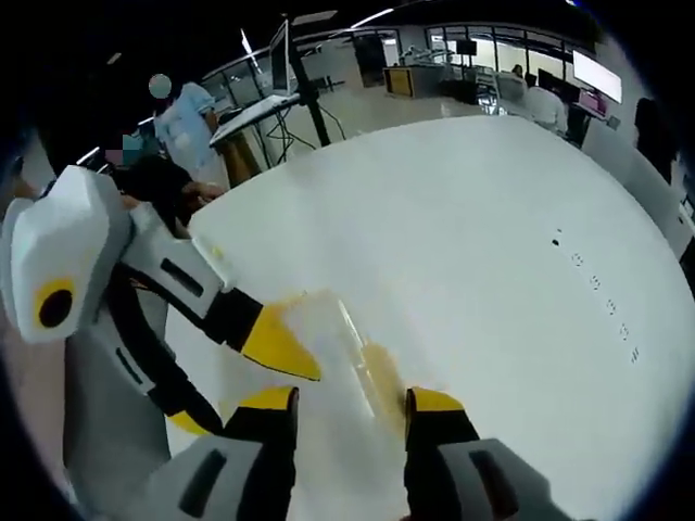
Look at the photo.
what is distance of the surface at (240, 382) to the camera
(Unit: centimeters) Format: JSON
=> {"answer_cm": 21.1}
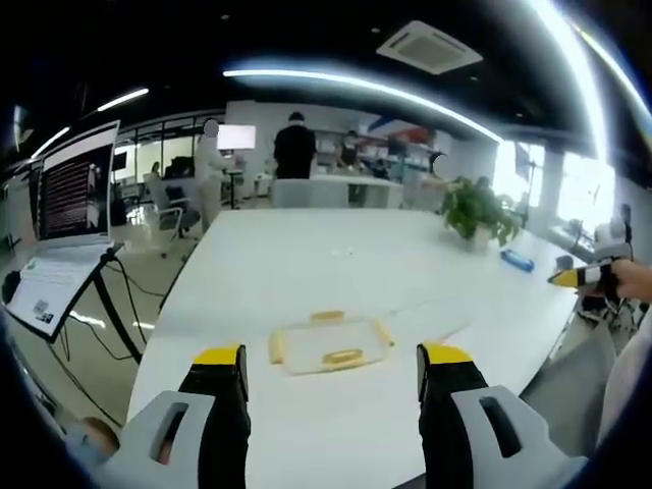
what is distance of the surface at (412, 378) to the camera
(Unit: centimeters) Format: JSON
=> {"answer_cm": 27.3}
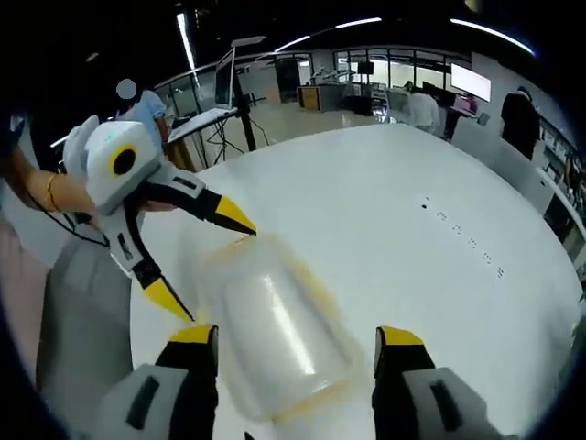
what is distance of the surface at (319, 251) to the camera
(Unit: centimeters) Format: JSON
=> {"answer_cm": 28.5}
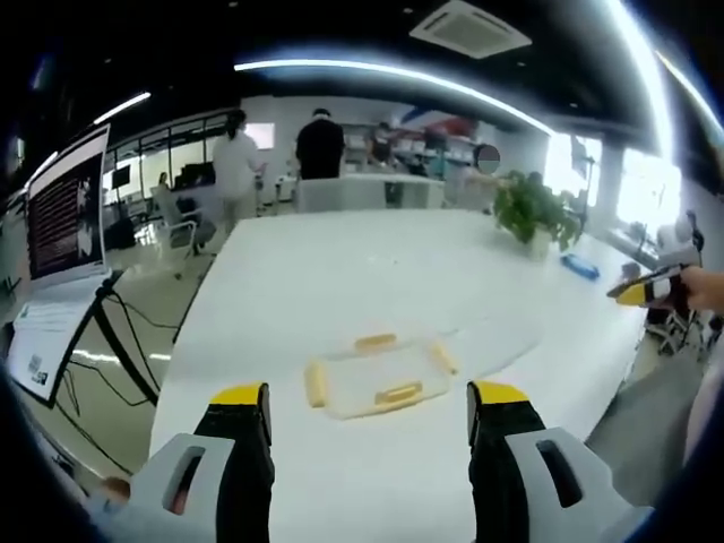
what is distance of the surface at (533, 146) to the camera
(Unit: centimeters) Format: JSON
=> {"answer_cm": 403.5}
